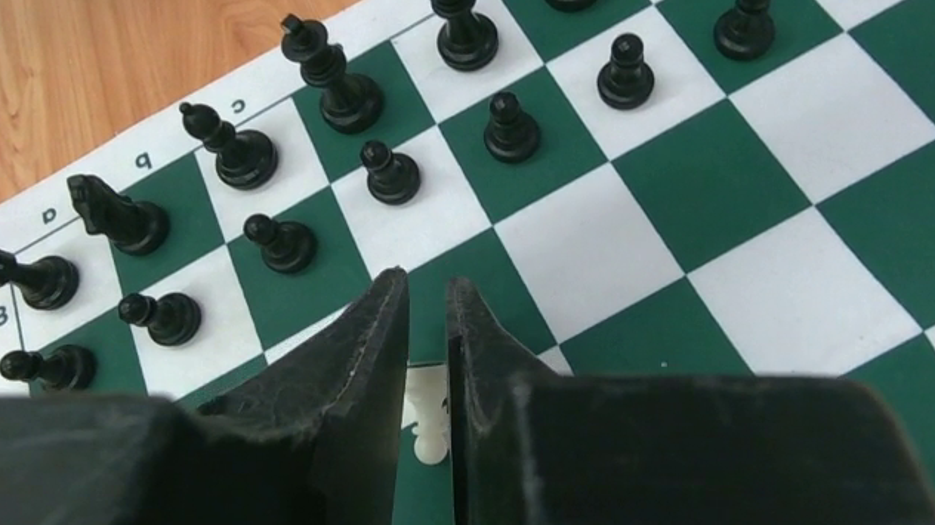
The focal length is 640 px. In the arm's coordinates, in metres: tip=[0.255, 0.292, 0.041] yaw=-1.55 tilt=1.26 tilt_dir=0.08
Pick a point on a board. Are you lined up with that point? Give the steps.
Board: pixel (811, 219)
Spot straight below the gripper: (448, 310)
Offset right in the image ≈ 0.094 m
Offset up in the image ≈ 0.017 m
Image right, in the arm's axes = (cos(yaw), sin(yaw)) = (cos(-1.55), sin(-1.55)) = (0.021, -1.000)
Image up, in the arm's axes = (-sin(yaw), cos(yaw)) = (1.000, 0.021)
Move = offset right × image right + offset up × image up = 0.094 × (0.021, -1.000) + 0.017 × (1.000, 0.021) = (0.019, -0.094) m
Target = tip + move = (0.255, 0.292) + (0.019, -0.094) = (0.274, 0.198) m
Distance to move = √(0.019² + (-0.094)²) = 0.096 m
Lined up (within 0.02 m)? 0.096 ≥ 0.02, so no
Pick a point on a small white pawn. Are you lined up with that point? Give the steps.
Small white pawn: pixel (428, 376)
Spot straight below the gripper: (448, 310)
Offset right in the image ≈ -0.005 m
Offset up in the image ≈ -0.018 m
Image right, in the arm's axes = (cos(yaw), sin(yaw)) = (cos(-1.55), sin(-1.55)) = (0.021, -1.000)
Image up, in the arm's axes = (-sin(yaw), cos(yaw)) = (1.000, 0.021)
Move = offset right × image right + offset up × image up = -0.005 × (0.021, -1.000) + (-0.018) × (1.000, 0.021) = (-0.018, 0.005) m
Target = tip + move = (0.255, 0.292) + (-0.018, 0.005) = (0.237, 0.297) m
Distance to move = √((-0.018)² + 0.005²) = 0.019 m
Lined up (within 0.02 m)? 0.019 < 0.02, so yes
